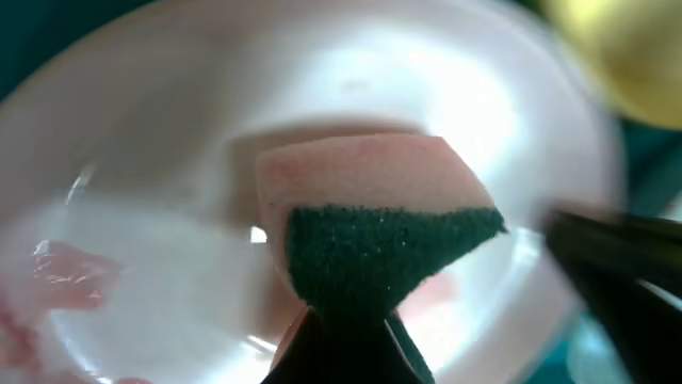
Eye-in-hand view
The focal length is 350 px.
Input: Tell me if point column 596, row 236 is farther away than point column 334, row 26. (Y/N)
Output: Y
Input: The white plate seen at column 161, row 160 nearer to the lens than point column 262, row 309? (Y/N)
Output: Y
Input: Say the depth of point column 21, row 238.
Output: Depth: 84 mm.
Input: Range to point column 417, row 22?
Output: Maybe 82 mm.
